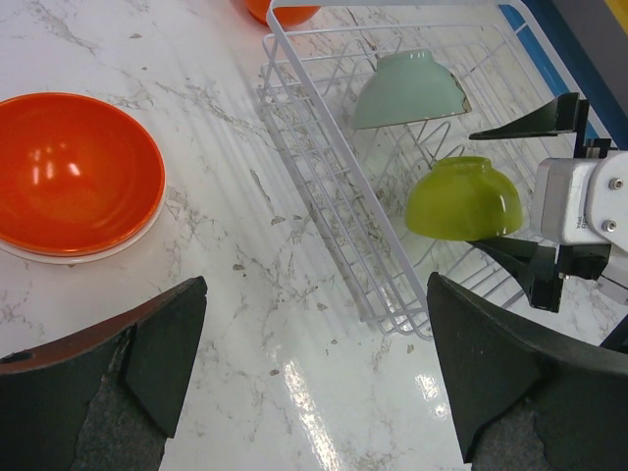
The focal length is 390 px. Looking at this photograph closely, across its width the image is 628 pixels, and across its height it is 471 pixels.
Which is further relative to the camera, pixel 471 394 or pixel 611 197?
pixel 611 197

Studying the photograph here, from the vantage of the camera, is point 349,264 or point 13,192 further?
point 349,264

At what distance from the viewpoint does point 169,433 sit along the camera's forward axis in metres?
0.114

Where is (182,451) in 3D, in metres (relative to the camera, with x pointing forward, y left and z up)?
(0.274, 0.099, -0.155)

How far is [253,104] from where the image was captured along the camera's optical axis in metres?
0.405

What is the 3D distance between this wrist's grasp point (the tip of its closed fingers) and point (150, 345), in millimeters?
65

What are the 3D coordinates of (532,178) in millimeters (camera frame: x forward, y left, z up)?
(583, -324, 89)

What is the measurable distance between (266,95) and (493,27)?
1.713 ft

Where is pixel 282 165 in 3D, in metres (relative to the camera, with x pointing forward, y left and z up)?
(0.394, 0.038, 0.073)

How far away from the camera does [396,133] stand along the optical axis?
0.486m

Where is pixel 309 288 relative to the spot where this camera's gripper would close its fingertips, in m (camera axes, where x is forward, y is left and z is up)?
(0.211, 0.008, -0.030)

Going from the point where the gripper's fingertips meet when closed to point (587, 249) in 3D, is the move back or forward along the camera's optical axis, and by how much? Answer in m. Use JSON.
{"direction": "forward", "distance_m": 0.042}

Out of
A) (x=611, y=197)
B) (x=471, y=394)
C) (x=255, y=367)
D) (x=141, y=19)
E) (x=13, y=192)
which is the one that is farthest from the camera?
(x=141, y=19)

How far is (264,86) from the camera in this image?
41.5 cm

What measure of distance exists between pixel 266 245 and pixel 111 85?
20.1 centimetres

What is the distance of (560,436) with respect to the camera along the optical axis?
0.219 feet

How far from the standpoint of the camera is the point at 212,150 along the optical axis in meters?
0.366

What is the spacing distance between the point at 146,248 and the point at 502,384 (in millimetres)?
289

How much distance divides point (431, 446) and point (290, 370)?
158mm

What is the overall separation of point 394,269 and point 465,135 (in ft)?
0.848

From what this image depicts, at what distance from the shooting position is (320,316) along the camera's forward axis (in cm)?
35.6

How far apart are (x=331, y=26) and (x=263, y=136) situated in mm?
217

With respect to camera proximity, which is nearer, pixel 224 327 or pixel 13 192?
pixel 13 192

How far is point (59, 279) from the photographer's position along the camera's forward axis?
0.277 metres

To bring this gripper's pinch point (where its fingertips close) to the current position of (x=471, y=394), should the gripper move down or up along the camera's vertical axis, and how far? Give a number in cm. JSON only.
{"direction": "down", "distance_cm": 2.5}

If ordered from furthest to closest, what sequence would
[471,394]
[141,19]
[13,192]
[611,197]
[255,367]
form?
[141,19]
[255,367]
[13,192]
[611,197]
[471,394]

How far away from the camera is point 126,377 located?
0.089 meters
